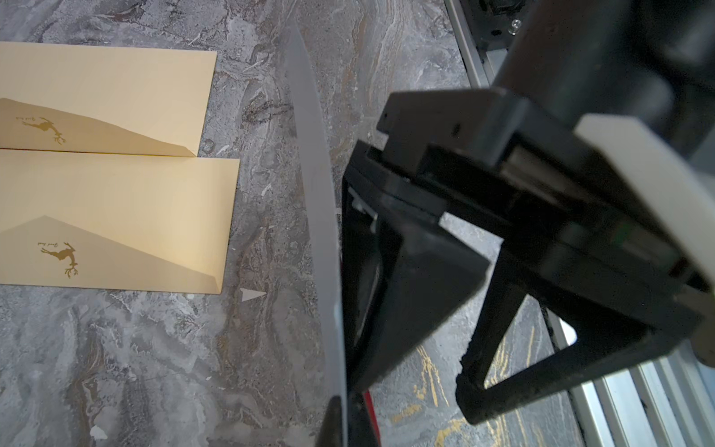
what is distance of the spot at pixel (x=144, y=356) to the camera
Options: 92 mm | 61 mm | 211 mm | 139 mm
211 mm
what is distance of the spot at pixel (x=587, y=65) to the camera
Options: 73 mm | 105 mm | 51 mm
73 mm
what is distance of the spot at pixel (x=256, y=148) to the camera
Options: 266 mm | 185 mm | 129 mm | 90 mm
266 mm
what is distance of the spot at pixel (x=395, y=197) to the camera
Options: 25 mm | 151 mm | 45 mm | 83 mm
83 mm
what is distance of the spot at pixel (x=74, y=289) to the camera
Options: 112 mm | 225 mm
225 mm
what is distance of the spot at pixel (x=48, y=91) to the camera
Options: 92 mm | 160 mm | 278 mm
278 mm
